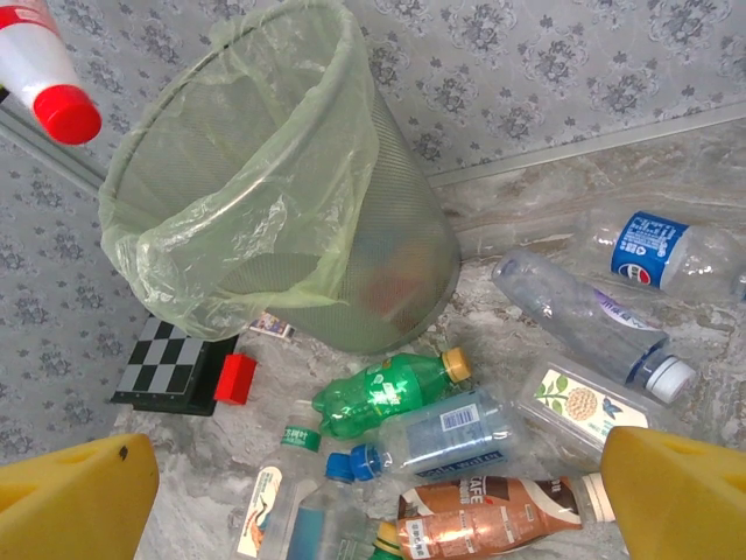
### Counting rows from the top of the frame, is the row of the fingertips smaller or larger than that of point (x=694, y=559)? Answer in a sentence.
The row number is smaller for the fingertips.

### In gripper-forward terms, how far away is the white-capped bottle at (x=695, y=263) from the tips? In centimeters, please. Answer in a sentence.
The white-capped bottle at (x=695, y=263) lies ahead of the gripper tips, along the gripper axis, by 25.8 centimeters.

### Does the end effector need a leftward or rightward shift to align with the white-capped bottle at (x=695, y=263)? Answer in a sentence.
With respect to the fingers, the white-capped bottle at (x=695, y=263) is located on the right.

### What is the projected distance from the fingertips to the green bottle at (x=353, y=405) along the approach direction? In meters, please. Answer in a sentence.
Only counting the approach direction, the green bottle at (x=353, y=405) is forward of the fingertip plane by 0.279 meters.

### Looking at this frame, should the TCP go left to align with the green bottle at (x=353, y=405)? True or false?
True

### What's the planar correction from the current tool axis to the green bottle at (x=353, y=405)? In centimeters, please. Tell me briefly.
Shift 2.0 centimeters to the left and 22.6 centimeters down.

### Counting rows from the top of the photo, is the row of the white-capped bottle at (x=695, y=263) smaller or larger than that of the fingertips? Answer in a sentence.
The row number is smaller for the white-capped bottle at (x=695, y=263).

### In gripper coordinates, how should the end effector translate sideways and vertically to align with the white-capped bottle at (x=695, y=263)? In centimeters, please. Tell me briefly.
Go 25.4 centimeters to the right and 6.8 centimeters down.

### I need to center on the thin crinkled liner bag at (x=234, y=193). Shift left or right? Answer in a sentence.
In this image, the thin crinkled liner bag at (x=234, y=193) sits on the gripper's left.

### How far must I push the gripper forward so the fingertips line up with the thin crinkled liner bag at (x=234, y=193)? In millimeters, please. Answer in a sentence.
Only counting the approach direction, the thin crinkled liner bag at (x=234, y=193) is forward of the fingertip plane by 205 millimeters.

